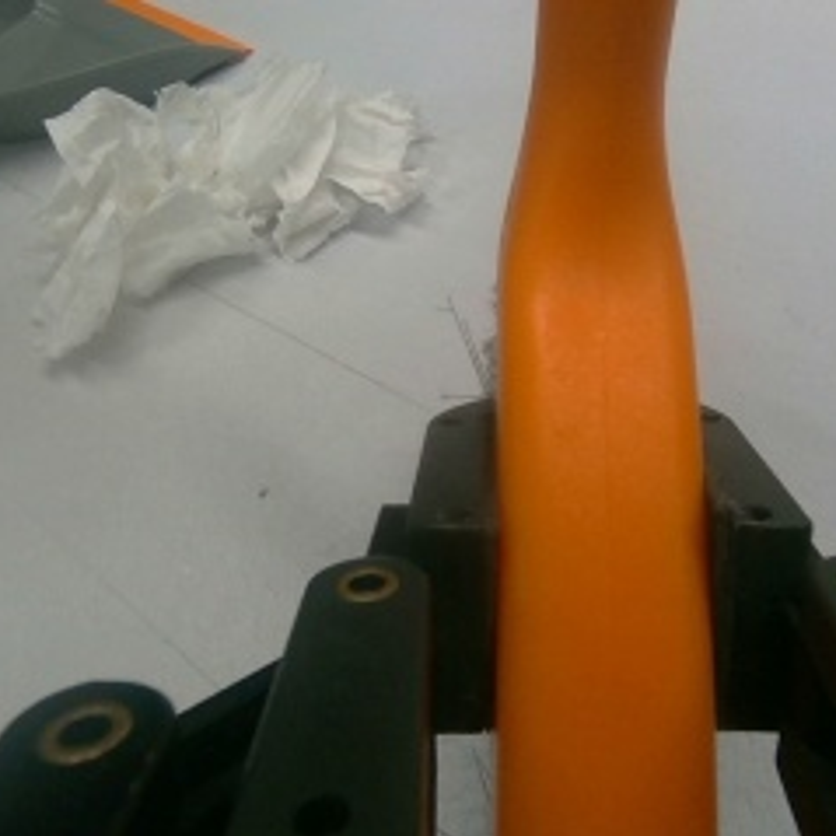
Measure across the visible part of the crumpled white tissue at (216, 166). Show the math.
True size ≈ 13.7 cm
Opposite edges: (47, 238), (392, 93)
Size in pixels = √((392 − 47)² + (238 − 93)²) = 374 px
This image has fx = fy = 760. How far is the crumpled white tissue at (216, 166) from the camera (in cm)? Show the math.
Depth = focal length × true size ÷ size in pixels = 760 × 13.7 ÷ 374 = 27.8 cm
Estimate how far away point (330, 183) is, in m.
0.276
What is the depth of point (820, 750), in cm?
6.9
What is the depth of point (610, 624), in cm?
7.6
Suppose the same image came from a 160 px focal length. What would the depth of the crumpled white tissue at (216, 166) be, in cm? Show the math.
Depth = focal length × true size ÷ size in pixels = 160 × 13.7 ÷ 374 = 5.9 cm
